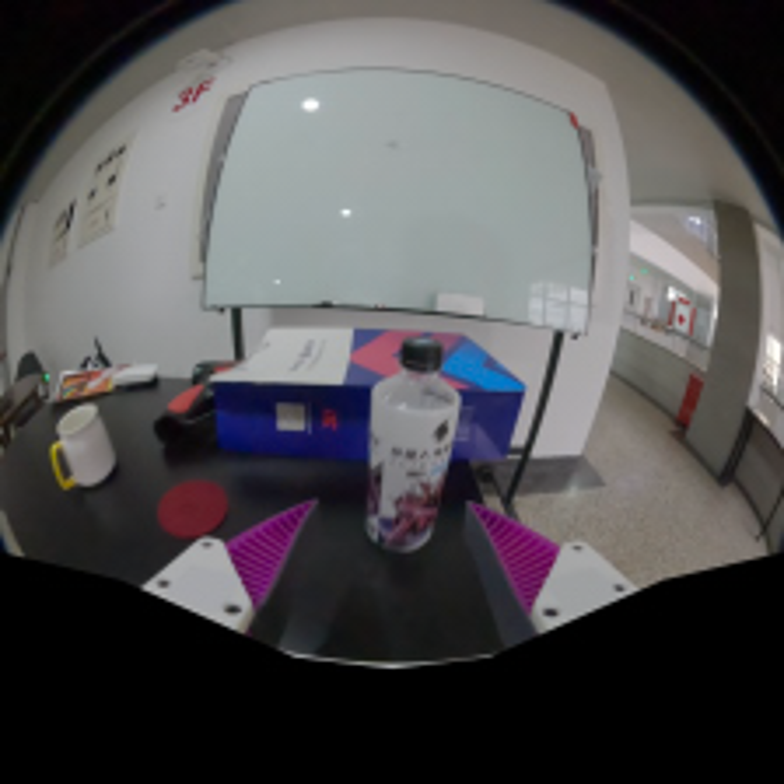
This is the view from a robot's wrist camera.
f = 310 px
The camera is 0.242 meters above the work surface.
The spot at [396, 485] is 0.086 meters above the work surface.
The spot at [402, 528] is 0.039 meters above the work surface.
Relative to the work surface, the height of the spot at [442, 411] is 0.149 meters.
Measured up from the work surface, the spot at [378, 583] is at 0.000 meters.
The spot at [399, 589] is 0.000 meters above the work surface.
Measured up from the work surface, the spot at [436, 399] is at 0.153 meters.
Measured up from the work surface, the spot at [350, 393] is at 0.091 meters.
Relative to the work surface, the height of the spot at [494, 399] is 0.096 meters.
